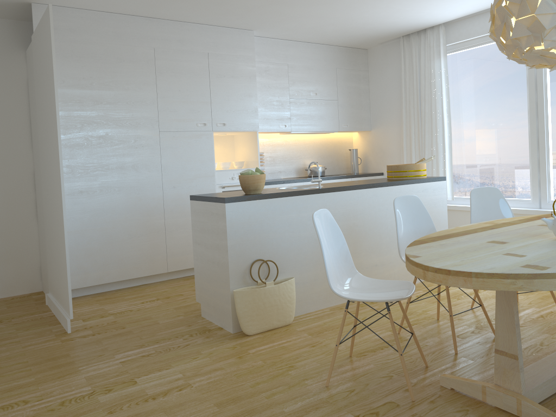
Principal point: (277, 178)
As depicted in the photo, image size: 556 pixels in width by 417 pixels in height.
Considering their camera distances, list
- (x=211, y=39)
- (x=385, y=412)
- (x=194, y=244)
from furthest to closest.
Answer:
(x=211, y=39)
(x=194, y=244)
(x=385, y=412)

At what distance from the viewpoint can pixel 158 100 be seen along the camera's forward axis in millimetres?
4905

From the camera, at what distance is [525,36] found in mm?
2418

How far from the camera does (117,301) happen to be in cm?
432

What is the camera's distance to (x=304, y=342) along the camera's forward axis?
3116 millimetres

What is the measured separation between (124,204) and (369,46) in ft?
13.1

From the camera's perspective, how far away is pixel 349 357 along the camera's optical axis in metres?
2.84

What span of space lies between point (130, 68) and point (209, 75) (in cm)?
86

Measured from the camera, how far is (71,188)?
14.6 feet

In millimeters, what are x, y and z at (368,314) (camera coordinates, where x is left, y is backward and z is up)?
(-679, -3609, -1021)

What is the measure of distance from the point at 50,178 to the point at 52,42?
1.09m

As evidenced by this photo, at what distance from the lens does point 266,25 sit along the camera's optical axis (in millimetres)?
5372

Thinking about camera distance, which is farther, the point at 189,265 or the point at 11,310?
the point at 189,265

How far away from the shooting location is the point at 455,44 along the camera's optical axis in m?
5.70

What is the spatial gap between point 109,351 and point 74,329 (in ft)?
2.10

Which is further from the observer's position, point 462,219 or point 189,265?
point 462,219

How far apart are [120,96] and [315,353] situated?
312cm

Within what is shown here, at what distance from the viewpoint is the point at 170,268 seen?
4.98 meters

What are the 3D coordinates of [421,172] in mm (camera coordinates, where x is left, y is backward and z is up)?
(-1368, -4577, 50)

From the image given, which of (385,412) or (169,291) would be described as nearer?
(385,412)

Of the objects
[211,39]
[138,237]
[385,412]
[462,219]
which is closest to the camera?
[385,412]

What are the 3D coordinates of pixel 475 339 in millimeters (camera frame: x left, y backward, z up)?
(-1236, -3010, -1011)

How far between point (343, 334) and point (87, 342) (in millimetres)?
1759
